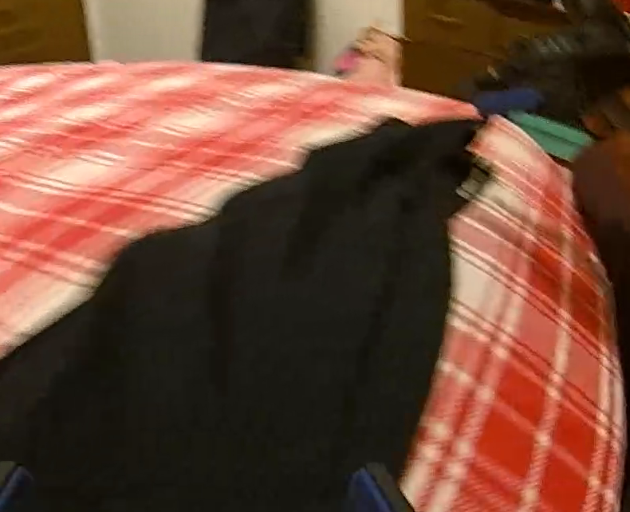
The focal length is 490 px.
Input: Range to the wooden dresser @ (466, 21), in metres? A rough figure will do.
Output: approximately 1.39 metres
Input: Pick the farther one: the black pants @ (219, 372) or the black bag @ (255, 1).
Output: the black bag
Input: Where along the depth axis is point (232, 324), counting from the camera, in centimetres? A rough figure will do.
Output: approximately 24 centimetres
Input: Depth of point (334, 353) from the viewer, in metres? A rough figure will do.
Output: approximately 0.23 metres
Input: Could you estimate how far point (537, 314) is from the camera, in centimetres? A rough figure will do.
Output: approximately 31 centimetres
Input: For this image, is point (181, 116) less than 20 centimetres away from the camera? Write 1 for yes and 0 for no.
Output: 0
